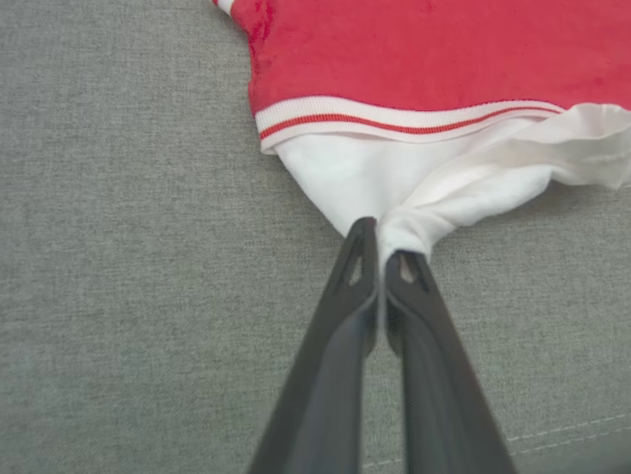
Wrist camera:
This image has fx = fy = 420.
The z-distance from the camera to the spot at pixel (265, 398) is 15.5 cm.
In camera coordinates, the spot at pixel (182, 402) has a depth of 15.4 cm.
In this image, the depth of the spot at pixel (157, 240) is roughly 16.2 cm.
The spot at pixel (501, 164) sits 14.0 cm from the camera.
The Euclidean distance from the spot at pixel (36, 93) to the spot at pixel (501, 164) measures 18.0 cm.
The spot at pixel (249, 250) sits 16.3 cm from the camera.
